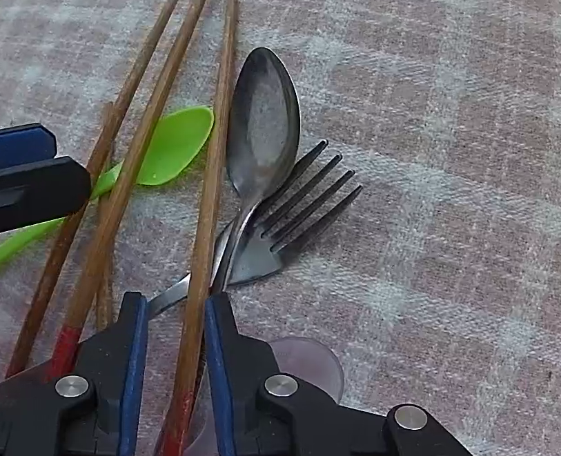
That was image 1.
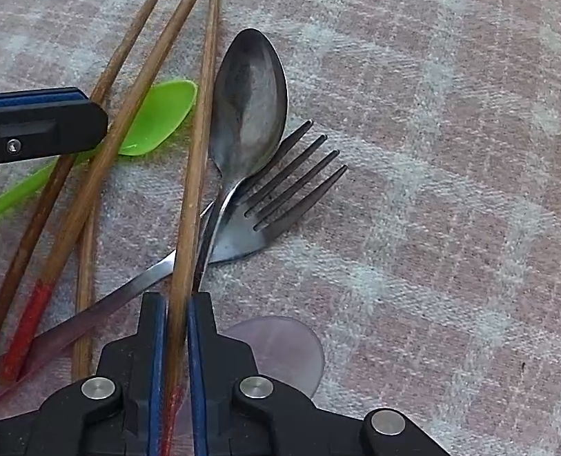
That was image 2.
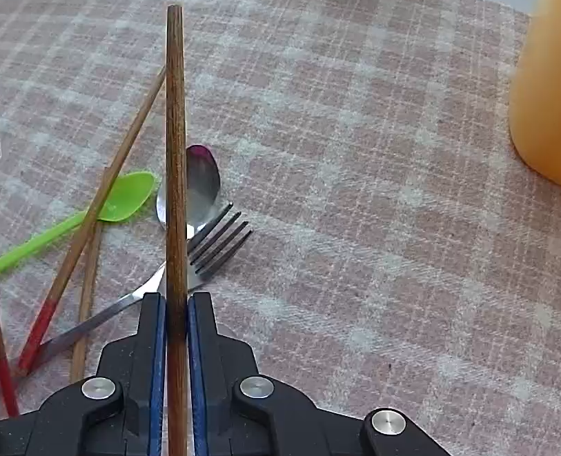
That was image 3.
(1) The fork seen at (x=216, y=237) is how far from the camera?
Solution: 8.6 inches.
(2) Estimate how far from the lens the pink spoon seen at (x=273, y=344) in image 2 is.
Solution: 5.3 inches.
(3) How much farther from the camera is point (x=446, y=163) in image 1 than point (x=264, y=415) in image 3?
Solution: 2.4 inches.
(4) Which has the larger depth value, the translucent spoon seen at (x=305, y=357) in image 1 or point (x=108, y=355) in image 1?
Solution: The translucent spoon seen at (x=305, y=357) in image 1.
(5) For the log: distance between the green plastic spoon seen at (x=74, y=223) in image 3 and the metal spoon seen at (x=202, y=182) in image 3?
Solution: 3.3 inches.
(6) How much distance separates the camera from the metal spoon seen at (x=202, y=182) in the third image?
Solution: 8.9 inches.
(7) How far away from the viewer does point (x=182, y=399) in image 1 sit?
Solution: 5.1 inches.
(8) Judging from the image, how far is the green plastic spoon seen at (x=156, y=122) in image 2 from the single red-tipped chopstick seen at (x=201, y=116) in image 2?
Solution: 0.9 inches.
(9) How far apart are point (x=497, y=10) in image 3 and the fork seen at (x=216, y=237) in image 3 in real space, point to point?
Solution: 10.8 inches.
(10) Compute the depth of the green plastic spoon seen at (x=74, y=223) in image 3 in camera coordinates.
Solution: 9.2 inches.
